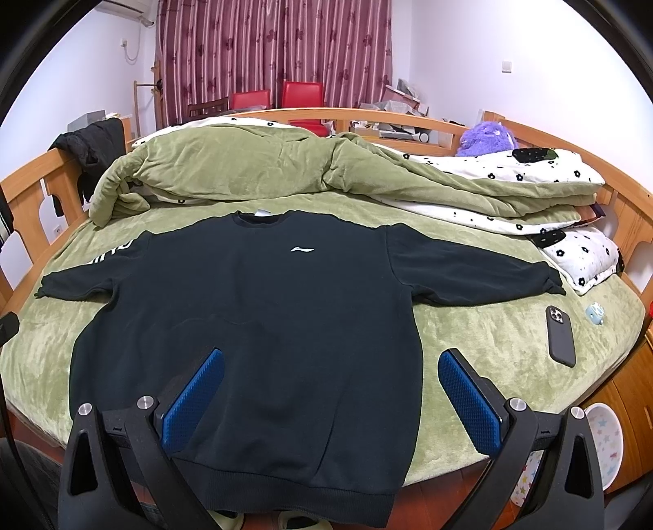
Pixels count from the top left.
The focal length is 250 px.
The spot at pixel [308, 278] has a depth from the camera of forty-four centimetres.
Between the spot at pixel [218, 444] and the spot at pixel [499, 406], the object deeper in the scene is the spot at pixel [218, 444].
Along the camera's viewing axis, the spot at pixel [535, 323] is thirty-six centimetres out.
